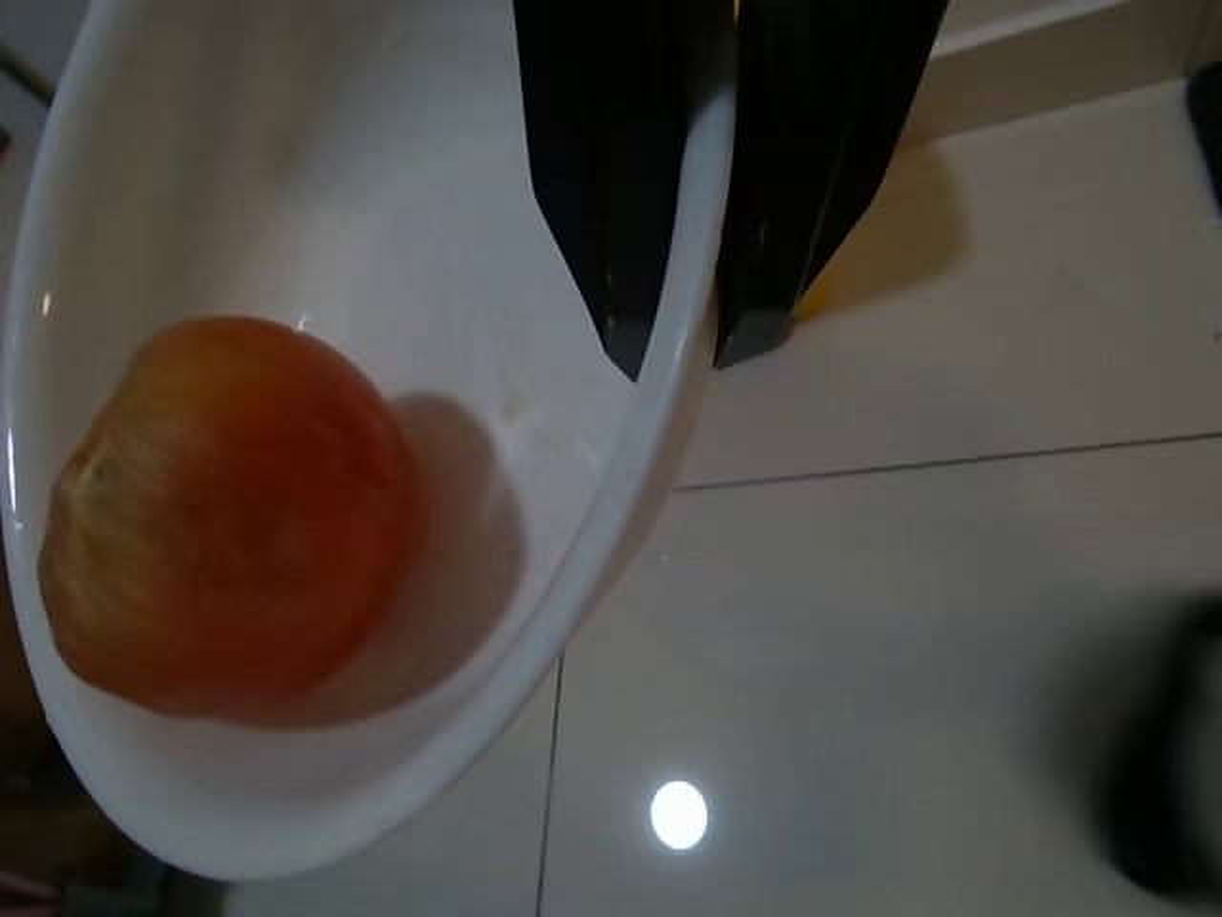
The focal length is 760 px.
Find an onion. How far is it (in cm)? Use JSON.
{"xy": [224, 512], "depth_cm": 11.0}
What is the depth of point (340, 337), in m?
0.154
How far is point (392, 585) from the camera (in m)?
0.126
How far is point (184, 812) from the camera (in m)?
0.109
